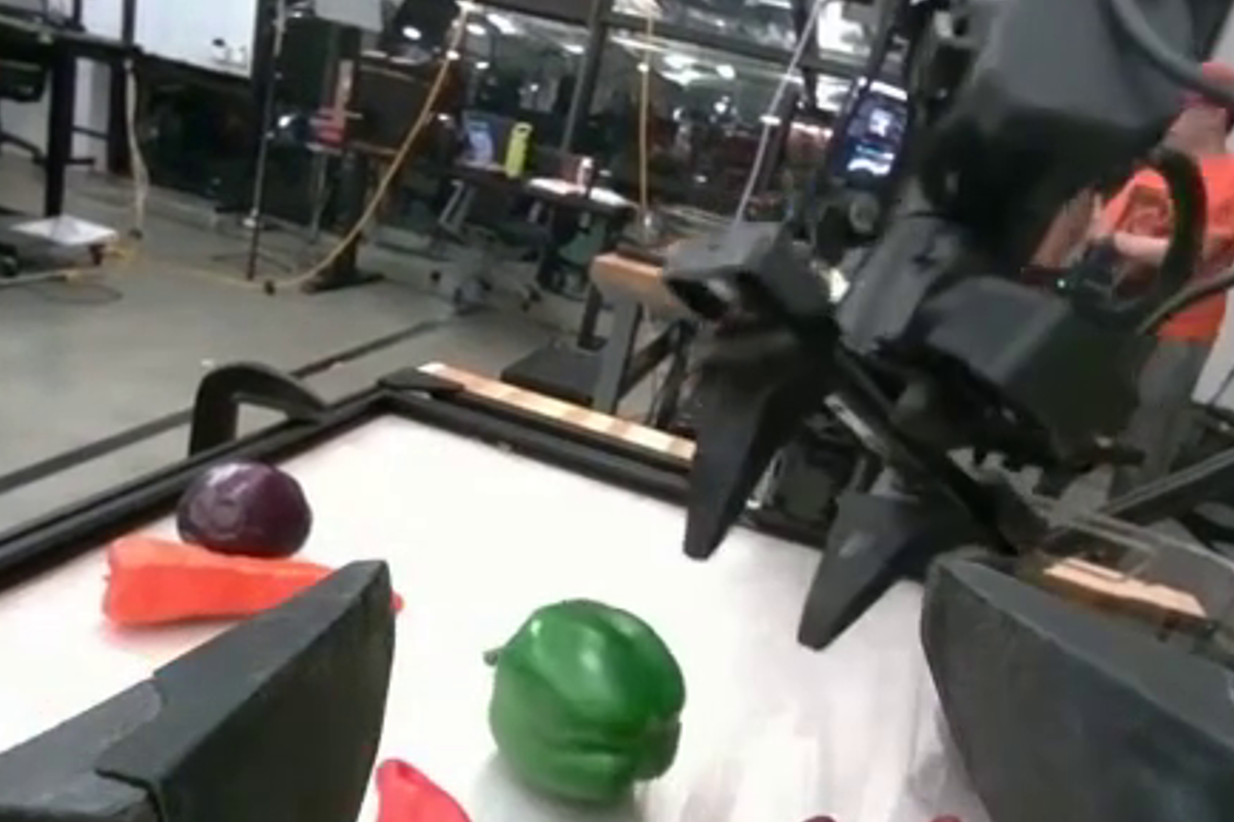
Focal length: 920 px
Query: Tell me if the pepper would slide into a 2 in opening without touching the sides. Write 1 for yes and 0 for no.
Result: 0
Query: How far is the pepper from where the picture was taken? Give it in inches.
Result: about 14.9 in
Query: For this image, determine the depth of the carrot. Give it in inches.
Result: about 17.6 in
